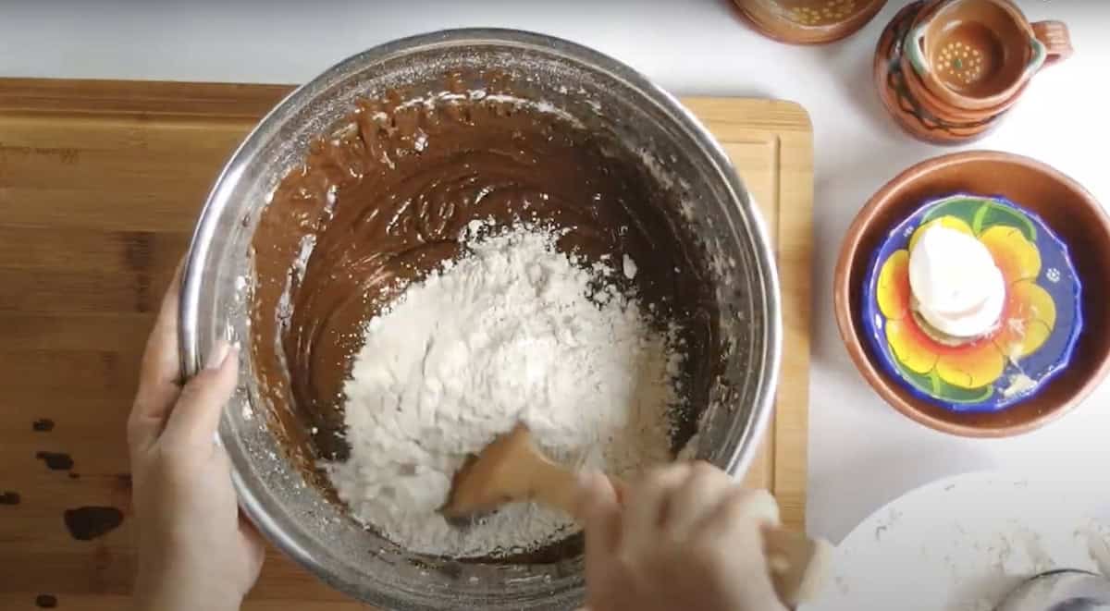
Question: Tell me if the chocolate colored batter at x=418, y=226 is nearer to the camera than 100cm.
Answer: yep

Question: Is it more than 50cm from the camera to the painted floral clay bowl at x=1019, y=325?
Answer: yep

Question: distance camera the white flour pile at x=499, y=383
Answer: 73.6cm

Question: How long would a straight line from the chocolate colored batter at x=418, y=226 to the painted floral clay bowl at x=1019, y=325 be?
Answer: 31.5cm

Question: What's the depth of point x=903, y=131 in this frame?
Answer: 78.2cm

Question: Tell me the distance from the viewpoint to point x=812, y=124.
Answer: 78.1cm

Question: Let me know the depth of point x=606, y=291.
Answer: 76.3cm

